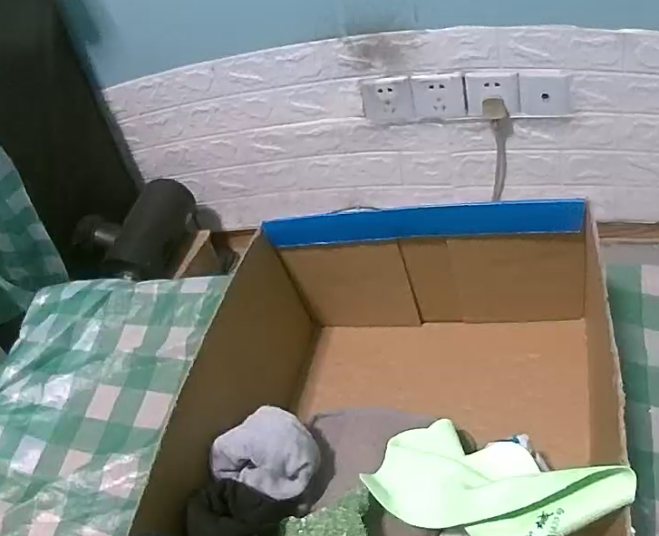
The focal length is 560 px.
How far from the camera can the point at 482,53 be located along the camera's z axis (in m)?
0.805

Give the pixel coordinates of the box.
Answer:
(605, 416)

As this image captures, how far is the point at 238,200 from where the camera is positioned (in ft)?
3.693

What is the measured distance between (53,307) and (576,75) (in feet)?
2.604

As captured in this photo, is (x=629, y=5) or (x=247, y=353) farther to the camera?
(x=629, y=5)

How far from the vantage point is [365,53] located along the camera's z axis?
2.804 feet

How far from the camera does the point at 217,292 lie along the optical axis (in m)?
0.513

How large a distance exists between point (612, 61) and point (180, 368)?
748 millimetres

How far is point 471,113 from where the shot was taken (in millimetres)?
880

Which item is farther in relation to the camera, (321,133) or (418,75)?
(321,133)

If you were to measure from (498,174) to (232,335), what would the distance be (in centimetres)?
72.5

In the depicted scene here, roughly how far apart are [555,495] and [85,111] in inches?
40.27

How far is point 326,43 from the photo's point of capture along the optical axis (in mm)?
855

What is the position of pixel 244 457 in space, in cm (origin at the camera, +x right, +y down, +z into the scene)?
(-5.0, 10.4, 29.7)

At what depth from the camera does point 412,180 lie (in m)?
1.003

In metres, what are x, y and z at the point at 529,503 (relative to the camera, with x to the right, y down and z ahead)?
(0.081, 0.095, 0.201)

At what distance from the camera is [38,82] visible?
832mm

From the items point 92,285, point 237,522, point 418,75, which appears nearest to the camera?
point 237,522
